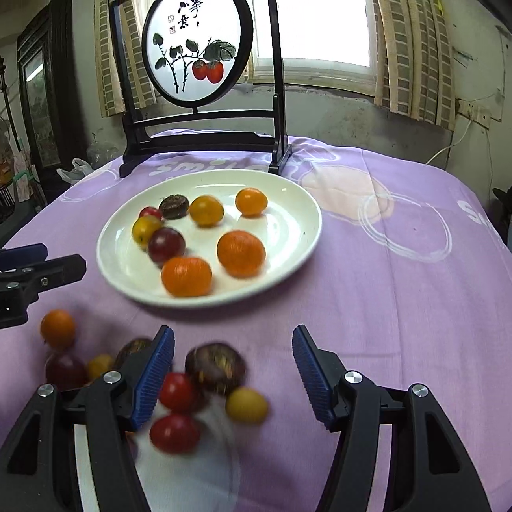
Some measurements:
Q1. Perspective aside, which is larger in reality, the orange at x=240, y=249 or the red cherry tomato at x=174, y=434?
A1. The orange

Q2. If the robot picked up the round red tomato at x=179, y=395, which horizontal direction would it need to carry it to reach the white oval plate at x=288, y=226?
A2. Right

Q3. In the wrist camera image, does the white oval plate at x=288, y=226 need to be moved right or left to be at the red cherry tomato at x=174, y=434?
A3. Left

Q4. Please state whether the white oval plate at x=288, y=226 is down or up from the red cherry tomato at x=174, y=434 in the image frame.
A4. Up

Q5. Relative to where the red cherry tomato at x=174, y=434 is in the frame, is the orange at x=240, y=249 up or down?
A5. Up

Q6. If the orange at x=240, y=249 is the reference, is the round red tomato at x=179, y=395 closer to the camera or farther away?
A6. Closer

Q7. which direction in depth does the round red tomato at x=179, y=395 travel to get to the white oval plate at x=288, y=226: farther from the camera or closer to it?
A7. Farther

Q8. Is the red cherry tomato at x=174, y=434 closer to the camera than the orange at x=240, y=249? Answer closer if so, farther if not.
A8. Closer

